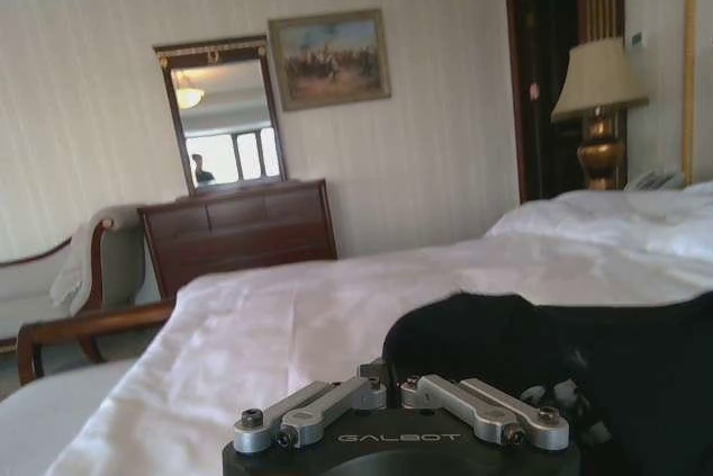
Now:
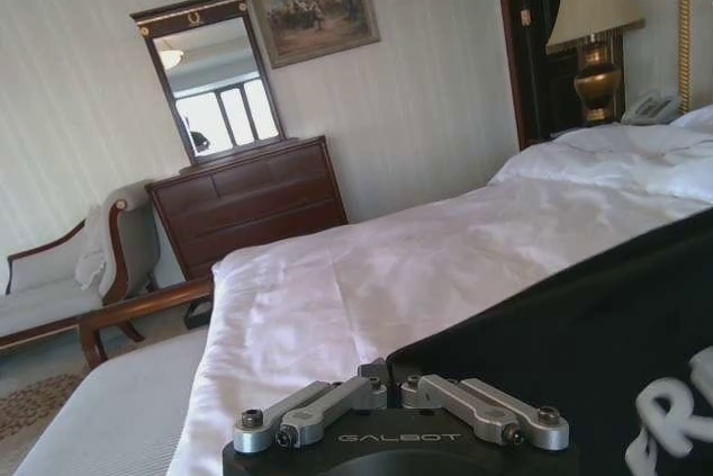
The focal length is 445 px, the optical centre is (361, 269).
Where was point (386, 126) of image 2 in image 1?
[389, 179]
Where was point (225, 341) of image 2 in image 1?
[151, 362]
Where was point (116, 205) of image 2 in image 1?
[102, 223]
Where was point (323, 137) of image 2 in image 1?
[323, 181]
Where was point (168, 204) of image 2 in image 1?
[158, 229]
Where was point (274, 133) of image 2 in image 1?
[277, 173]
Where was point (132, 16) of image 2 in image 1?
[154, 47]
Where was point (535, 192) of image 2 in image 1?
[527, 245]
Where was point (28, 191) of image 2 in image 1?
[21, 202]
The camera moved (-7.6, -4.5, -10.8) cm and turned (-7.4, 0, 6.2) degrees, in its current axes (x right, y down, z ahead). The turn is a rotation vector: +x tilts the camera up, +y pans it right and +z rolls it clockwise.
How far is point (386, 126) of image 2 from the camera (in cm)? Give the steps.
In image 1: (389, 179)
Lens distortion: small
With the camera's turn undone = (389, 179) rotated by (7.4, 0, -6.2) degrees = (377, 115)
Disparity in y = 115 - 126 = -11 px
Pixels from centre = 115 - 269 = -154 px
Depth = (focal length · move down - pixels from centre · move ahead) / disparity = (445 · (-4.5) - (-154) · (-10.8)) / (-11) = (-2002.5 - 1663.2) / (-11) = -3665.7 / (-11) = 333.2 cm
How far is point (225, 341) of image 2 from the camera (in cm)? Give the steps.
In image 1: (151, 362)
Lens distortion: small
With the camera's turn undone = (151, 362) rotated by (7.4, 0, -6.2) degrees = (163, 325)
Disparity in x = 163 - 225 = -62 px
Pixels from centre = 163 - 361 = -198 px
Depth = (focal length · move right - pixels from centre · move ahead) / disparity = (445 · (-7.6) - (-198) · (-10.8)) / (-62) = (-3382 - 2138.4) / (-62) = -5520.4 / (-62) = 89.0 cm
